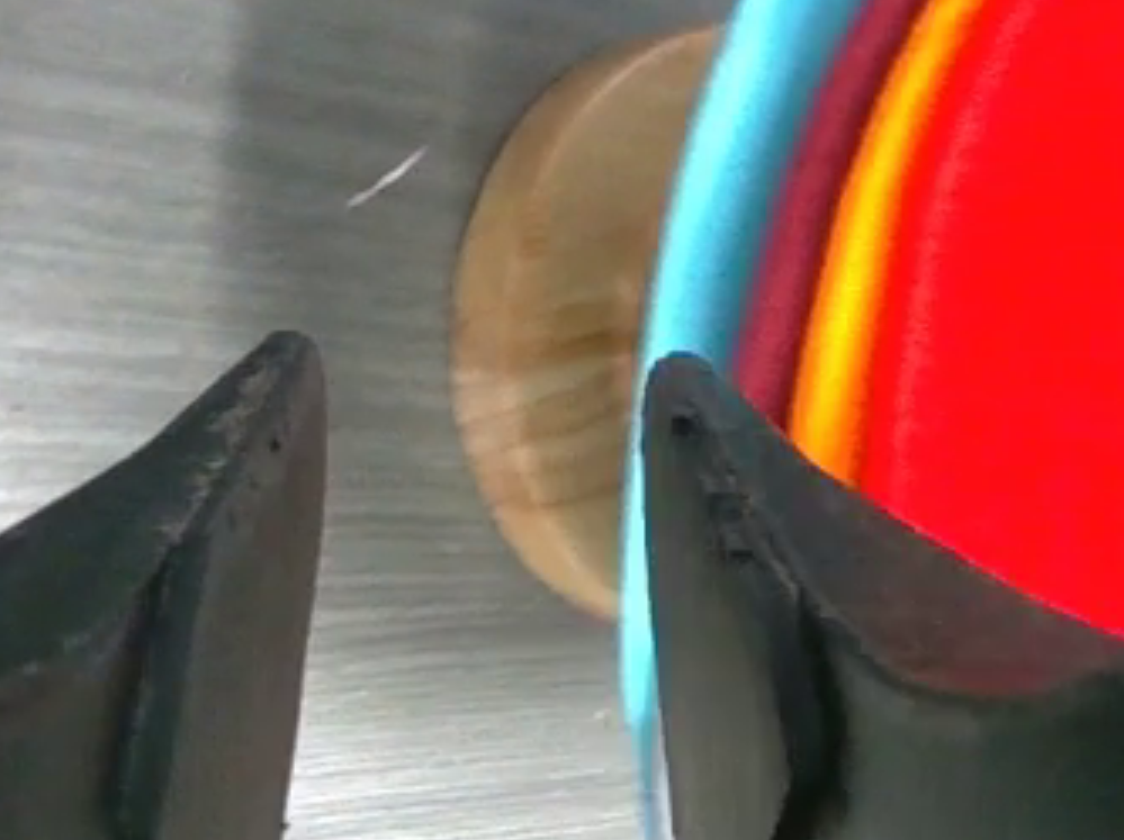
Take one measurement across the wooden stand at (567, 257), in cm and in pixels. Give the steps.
Physical span ≈ 12.1 cm
Opposite edges: (516, 553), (603, 54)
Span in pixels = sqrt((603 - 516)^2 + (553 - 54)^2) = 507 px
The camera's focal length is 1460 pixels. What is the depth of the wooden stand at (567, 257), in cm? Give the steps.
Depth = focal length * physical span / span in pixels = 1460 * 12.1 / 507 = 34.8 cm
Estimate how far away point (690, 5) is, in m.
0.390
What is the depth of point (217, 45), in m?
0.307
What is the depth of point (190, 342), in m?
0.302
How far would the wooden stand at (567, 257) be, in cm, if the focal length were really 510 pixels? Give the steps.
Depth = focal length * physical span / span in pixels = 510 * 12.1 / 507 = 12.2 cm
